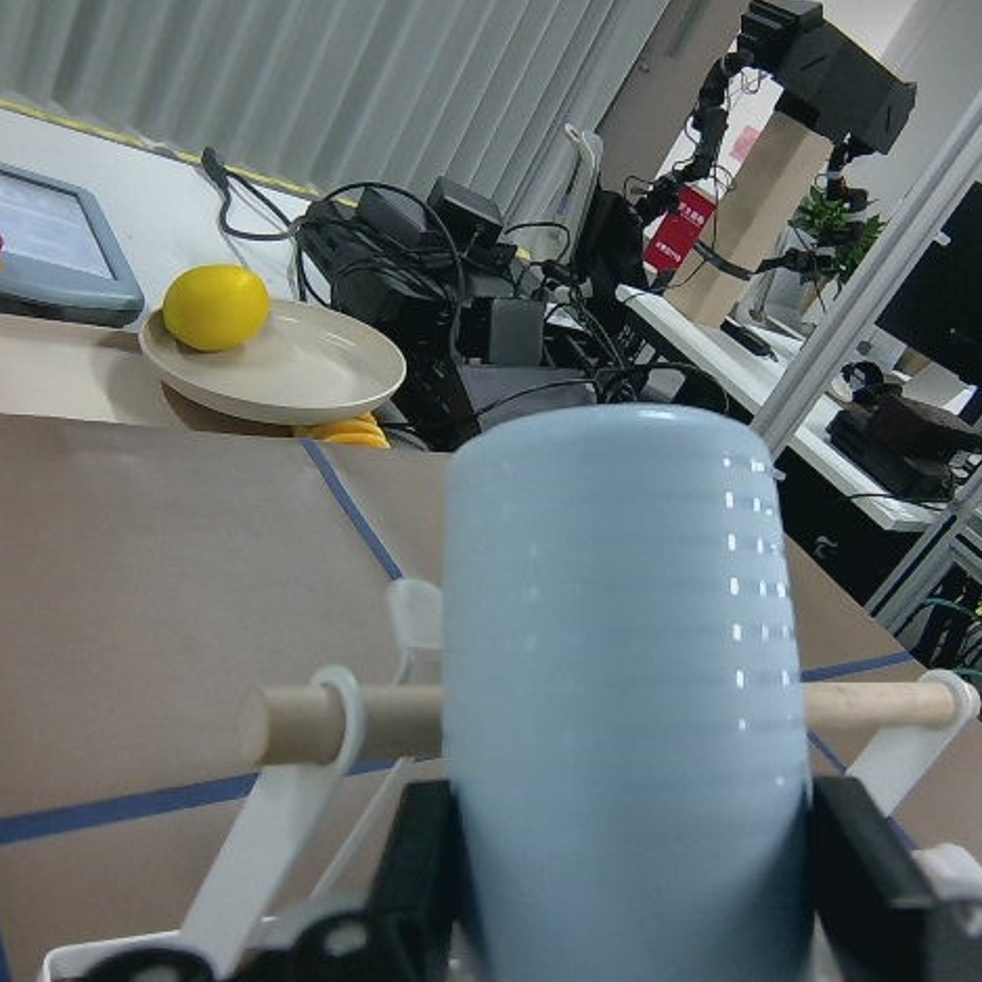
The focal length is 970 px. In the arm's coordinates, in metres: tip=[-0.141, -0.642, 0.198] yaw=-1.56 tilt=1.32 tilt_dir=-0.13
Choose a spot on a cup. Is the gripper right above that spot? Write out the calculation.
Cup: pixel (629, 750)
Going straight down, the gripper lands at: (628, 830)
Gap right in the image ≈ -0.017 m
Gap up in the image ≈ -0.021 m (as if seen from straight overhead; perspective puts the point's pixel above the landing spot)
Image right, in the arm's axes = (cos(yaw), sin(yaw)) = (cos(-1.56), sin(-1.56)) = (0.011, -1.000)
Image up, in the arm's axes = (-sin(yaw), cos(yaw)) = (1.000, 0.011)
Move = gap right * image right + gap up * image up = -0.017 * (0.011, -1.000) + (-0.021) * (1.000, 0.011) = (-0.021, 0.017) m
Target = tip + move = (-0.141, -0.642) + (-0.021, 0.017) = (-0.162, -0.625) m
Distance to move = sqrt((-0.021)^2 + 0.017^2) = 0.027 m
Lined up (within 0.02 m)? 0.027 >= 0.02, so no
